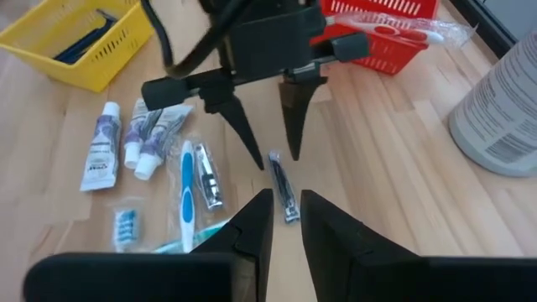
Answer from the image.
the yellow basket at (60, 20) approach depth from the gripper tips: 29.2 centimetres
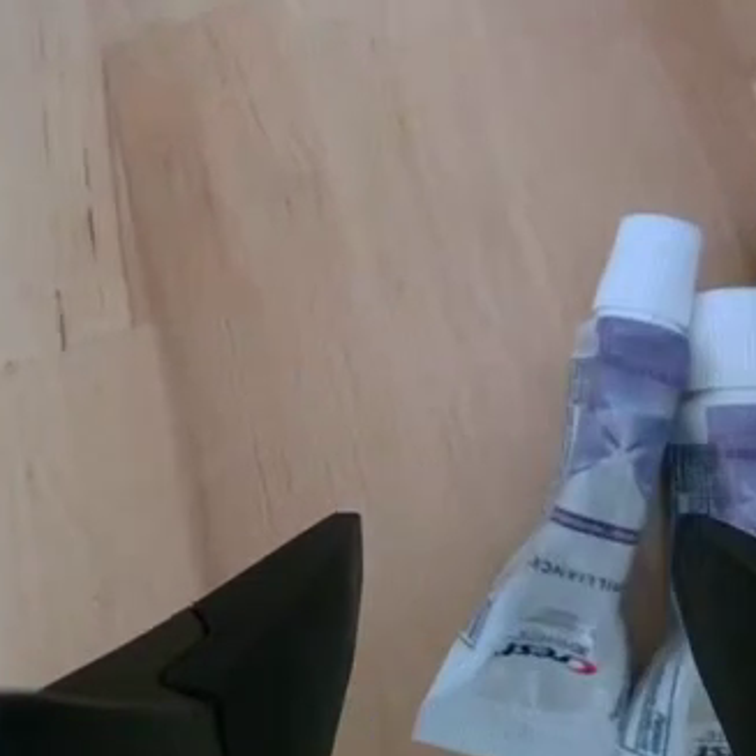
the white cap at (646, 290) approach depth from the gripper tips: 3.3 centimetres
